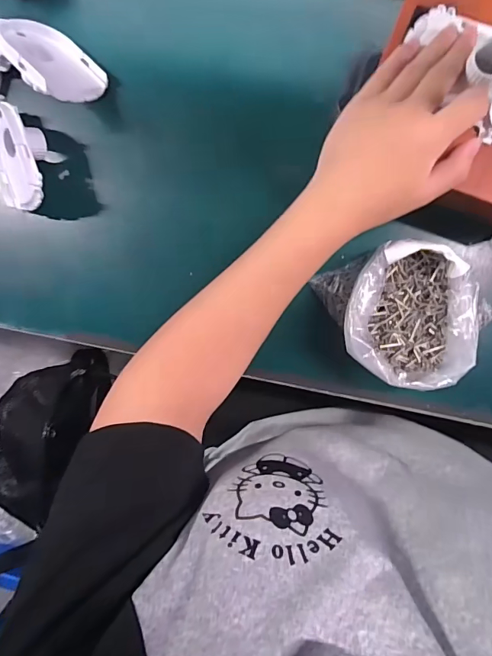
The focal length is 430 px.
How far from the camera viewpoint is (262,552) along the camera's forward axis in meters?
0.247

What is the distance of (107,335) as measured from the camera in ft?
1.397

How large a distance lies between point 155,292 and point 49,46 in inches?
9.08

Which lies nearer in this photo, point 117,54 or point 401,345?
point 401,345

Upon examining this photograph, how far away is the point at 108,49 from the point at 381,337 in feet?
1.154

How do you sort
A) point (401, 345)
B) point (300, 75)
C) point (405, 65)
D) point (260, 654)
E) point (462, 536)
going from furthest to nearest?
point (300, 75) → point (401, 345) → point (405, 65) → point (462, 536) → point (260, 654)

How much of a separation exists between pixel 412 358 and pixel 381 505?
115mm

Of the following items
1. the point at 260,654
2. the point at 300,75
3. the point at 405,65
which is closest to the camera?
the point at 260,654

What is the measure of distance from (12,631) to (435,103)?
1.254 ft

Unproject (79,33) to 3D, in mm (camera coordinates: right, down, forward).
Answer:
(-149, -266, 402)

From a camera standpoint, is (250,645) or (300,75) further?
(300,75)

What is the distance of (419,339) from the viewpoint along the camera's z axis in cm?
33.7

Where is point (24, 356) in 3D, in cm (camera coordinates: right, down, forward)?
(-31.9, 4.2, 63.8)

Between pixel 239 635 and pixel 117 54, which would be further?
pixel 117 54

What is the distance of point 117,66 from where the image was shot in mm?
399

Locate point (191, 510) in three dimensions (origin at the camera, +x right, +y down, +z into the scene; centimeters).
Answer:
(-3.5, 11.9, 28.0)

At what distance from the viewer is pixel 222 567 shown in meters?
0.236

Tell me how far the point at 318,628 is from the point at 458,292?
0.244 meters

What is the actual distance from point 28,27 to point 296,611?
0.486 metres

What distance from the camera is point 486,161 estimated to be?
298 mm

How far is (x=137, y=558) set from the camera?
0.242 meters

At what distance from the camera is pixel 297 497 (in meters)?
0.279

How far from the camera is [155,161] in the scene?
0.398 metres
